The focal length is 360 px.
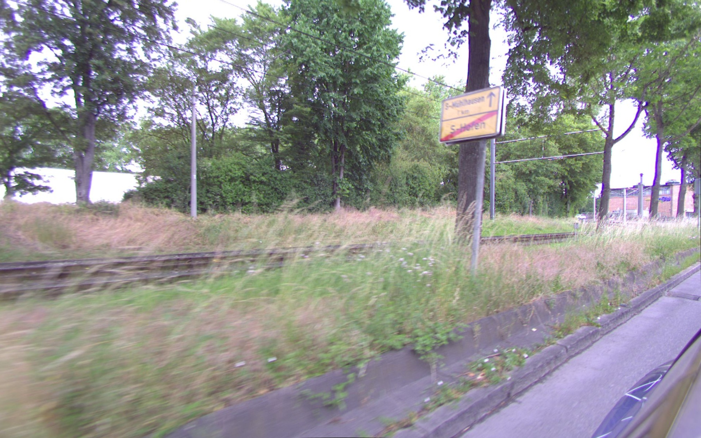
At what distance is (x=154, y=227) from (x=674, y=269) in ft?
52.7

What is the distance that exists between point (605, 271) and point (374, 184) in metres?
18.6

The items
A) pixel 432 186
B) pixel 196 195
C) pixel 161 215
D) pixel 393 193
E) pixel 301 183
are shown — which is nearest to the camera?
pixel 161 215

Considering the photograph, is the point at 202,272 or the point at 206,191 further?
the point at 206,191

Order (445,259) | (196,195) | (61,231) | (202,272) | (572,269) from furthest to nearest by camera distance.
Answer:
(196,195) > (61,231) > (202,272) > (572,269) > (445,259)

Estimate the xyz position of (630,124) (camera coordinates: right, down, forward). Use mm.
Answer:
(9600, -2923, 12218)

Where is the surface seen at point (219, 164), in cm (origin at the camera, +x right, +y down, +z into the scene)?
(-601, -229, 1728)

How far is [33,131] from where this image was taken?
15.1 meters

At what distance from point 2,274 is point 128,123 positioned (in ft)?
32.9

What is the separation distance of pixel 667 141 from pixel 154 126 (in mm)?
28073

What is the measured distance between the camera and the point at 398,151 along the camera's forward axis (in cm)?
2424

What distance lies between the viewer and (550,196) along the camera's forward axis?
44101 mm

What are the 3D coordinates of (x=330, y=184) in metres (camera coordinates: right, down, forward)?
(-0.87, -1.67, 21.00)

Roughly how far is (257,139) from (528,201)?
31064mm

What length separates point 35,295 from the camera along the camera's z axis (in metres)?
6.81

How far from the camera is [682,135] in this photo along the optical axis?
769 inches

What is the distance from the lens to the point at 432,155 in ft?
97.2

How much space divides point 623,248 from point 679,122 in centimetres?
1771

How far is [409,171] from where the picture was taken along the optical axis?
26573 mm

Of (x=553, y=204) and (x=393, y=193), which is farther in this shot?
(x=553, y=204)

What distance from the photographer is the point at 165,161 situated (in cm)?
1610

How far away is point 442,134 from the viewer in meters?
5.12

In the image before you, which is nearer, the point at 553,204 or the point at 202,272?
the point at 202,272
